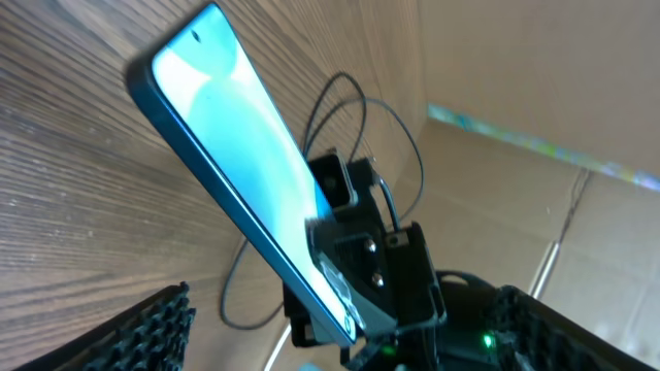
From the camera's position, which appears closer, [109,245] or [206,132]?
[206,132]

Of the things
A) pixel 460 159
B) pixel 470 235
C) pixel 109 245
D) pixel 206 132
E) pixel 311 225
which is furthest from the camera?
pixel 460 159

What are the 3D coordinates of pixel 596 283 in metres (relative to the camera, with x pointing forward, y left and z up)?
(0.797, -0.639, -0.235)

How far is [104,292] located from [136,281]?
0.03 meters

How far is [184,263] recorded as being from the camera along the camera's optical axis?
1.097 feet

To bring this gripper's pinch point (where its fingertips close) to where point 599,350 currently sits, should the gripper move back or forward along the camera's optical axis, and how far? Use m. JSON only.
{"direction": "back", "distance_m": 0.031}

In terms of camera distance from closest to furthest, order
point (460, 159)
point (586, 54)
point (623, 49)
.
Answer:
point (623, 49)
point (586, 54)
point (460, 159)

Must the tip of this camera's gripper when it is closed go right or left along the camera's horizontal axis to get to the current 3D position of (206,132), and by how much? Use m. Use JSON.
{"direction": "left", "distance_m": 0.034}

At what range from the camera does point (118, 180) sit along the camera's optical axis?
24.0cm

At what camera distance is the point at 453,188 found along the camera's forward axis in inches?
38.02

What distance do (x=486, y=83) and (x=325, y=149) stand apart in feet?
1.55

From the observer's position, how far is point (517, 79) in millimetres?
697

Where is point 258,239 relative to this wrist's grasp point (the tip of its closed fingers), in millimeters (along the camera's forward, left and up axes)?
(16, 23, 16)

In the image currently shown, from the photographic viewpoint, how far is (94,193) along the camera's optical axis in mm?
229

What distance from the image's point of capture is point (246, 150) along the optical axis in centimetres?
11.4

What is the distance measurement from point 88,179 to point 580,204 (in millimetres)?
1020

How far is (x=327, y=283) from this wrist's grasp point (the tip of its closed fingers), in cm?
5.8

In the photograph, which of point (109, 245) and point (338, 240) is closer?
point (338, 240)

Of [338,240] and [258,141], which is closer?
[258,141]

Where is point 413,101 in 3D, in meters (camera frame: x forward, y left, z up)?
(0.824, -0.202, 0.209)

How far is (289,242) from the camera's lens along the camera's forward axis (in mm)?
126

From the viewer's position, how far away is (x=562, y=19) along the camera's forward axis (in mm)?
512

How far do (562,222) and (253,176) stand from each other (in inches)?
38.21

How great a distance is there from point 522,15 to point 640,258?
661 millimetres

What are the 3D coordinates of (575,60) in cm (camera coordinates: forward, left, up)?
(57.6, -42.6, 21.9)

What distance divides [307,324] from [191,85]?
171 millimetres

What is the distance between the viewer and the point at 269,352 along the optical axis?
2.083ft
